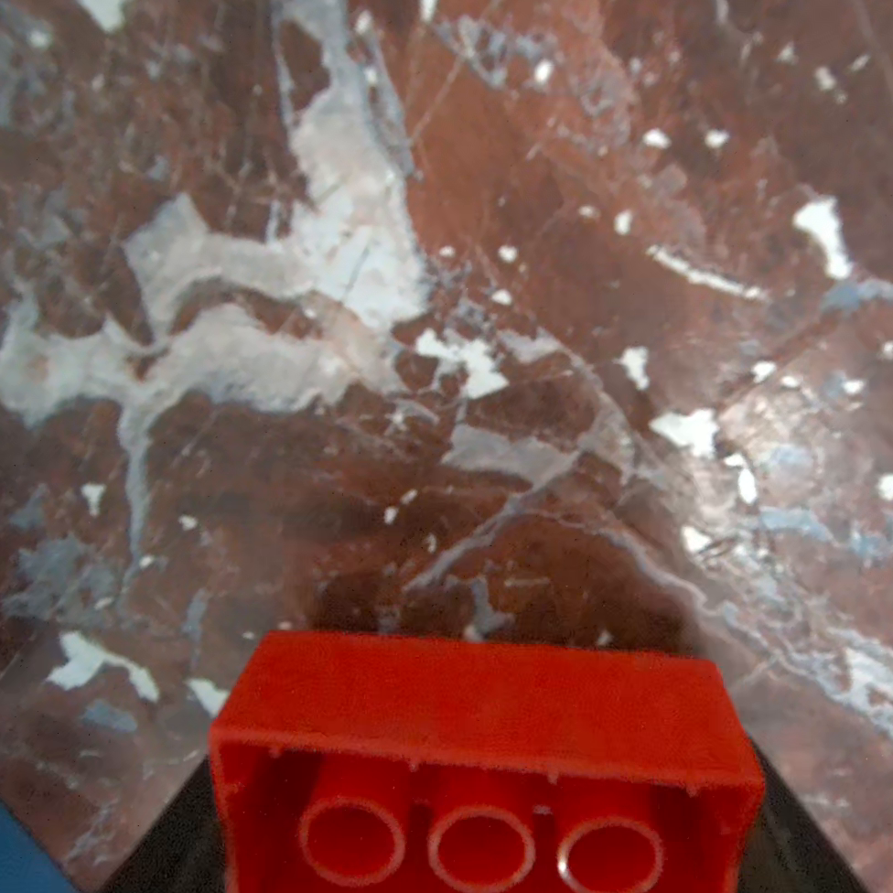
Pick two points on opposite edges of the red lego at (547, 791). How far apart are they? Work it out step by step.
Actual size ≈ 6.2 cm
Edges: (214, 791), (765, 791)
Size in the image = 765 - 214 = 551 px
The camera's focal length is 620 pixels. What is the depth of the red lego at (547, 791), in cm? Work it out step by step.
Distance = focal length · actual size / size in the image = 620 · 6.2 / 551 = 7.0 cm
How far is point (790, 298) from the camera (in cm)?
7.9
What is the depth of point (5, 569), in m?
0.093
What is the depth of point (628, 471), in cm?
8.6
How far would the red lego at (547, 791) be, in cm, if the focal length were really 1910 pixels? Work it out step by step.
Distance = focal length · actual size / size in the image = 1910 · 6.2 / 551 = 21.5 cm
